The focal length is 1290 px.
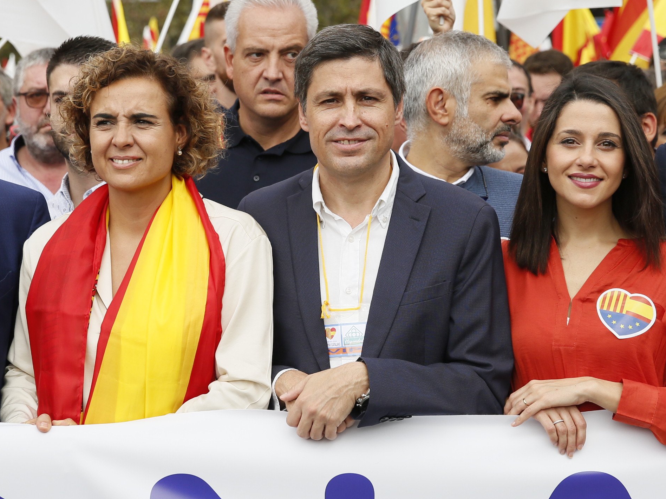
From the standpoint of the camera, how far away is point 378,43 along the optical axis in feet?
12.0

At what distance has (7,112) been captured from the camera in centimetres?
781

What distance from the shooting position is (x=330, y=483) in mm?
3361

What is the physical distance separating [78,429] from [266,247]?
69 cm

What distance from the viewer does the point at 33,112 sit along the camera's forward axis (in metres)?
5.95

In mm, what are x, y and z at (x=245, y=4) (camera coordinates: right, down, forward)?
(-336, -946, 4954)

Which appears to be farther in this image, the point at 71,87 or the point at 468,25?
the point at 468,25

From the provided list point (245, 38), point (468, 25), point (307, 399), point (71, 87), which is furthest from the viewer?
point (468, 25)

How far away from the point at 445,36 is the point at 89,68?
169 cm

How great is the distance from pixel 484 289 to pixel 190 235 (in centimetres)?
80

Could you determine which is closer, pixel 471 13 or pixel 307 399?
pixel 307 399

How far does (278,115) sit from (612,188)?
158 cm

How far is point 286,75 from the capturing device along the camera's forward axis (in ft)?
15.7

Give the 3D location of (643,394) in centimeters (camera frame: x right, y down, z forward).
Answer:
(78, 36, 326)

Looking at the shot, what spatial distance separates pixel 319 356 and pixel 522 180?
1091 mm

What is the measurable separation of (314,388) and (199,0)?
29.0 ft

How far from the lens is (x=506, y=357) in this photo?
11.2ft

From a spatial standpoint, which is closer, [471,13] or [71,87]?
[71,87]

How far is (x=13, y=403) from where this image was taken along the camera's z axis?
3.53 metres

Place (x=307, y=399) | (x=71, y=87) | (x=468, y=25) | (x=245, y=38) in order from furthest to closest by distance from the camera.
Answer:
(x=468, y=25) → (x=245, y=38) → (x=71, y=87) → (x=307, y=399)

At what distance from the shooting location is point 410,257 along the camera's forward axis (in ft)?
11.2

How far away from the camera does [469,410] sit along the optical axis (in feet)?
11.1

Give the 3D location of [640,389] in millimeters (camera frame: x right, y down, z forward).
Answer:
(772, 352, 3267)
